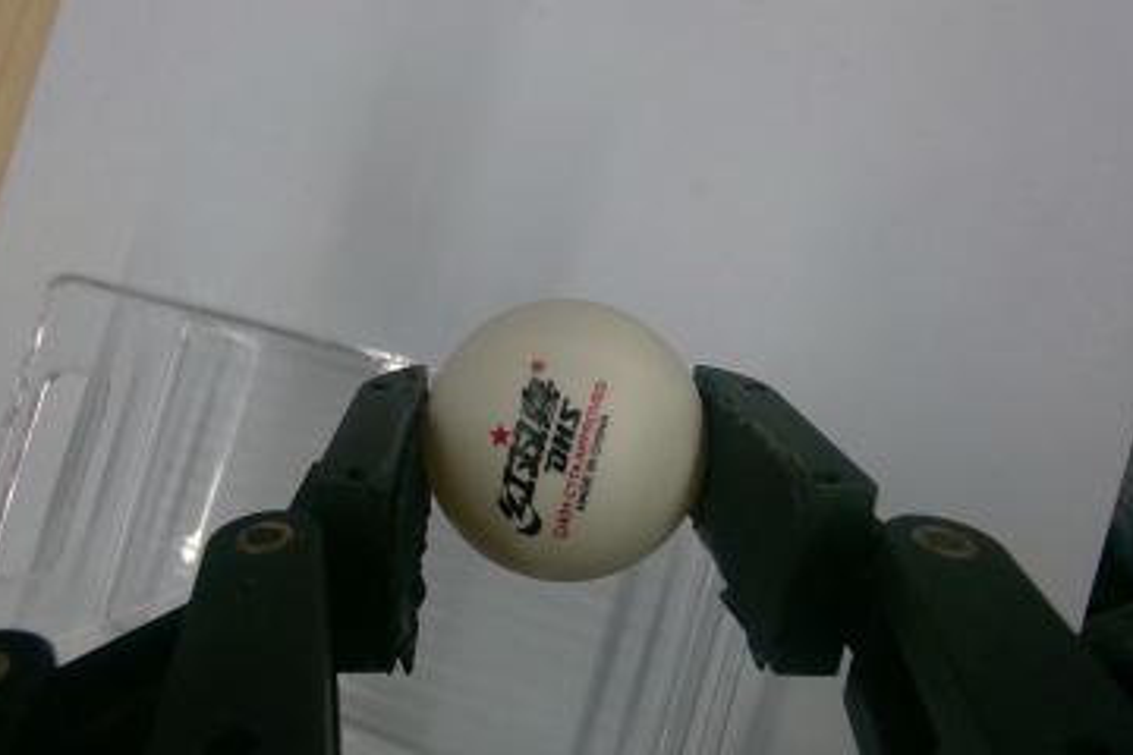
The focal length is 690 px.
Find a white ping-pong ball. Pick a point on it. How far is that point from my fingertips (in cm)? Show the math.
Where the fingertips would meet: at (558, 423), depth ≈ 11.4 cm
White ping-pong ball: at (561, 410), depth ≈ 7.4 cm
Ahead = object depth - fingertip depth = 7.4 - 11.4 = -4.0 cm
Right of the fingertips ≈ -0.3 cm
Down from the fingertips ≈ -0.4 cm
Straight-line distance = √(ahead² + right² + down²) = √((-4.0)² + (-0.3)² + (-0.4)²) = 4.0 cm
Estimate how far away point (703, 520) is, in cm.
8.7
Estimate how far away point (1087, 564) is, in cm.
24.7
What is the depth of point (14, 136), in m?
0.38
